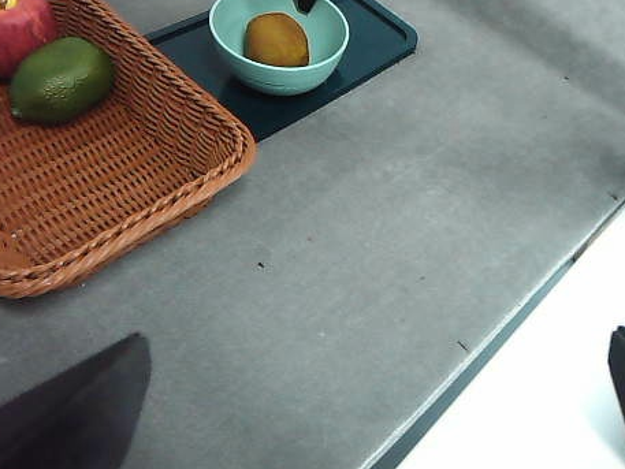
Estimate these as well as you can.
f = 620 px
The orange-brown fruit seen at (x=275, y=40) appears at a camera distance of 54.7cm.
The breadth of the orange-brown fruit seen at (x=275, y=40) is about 5.5cm.
The distance from the green fruit seen at (x=60, y=79) to the orange-brown fruit seen at (x=275, y=40) is 17.4cm.
Along the camera's viewing axis, the red apple seen at (x=3, y=11) is 46.9cm out.
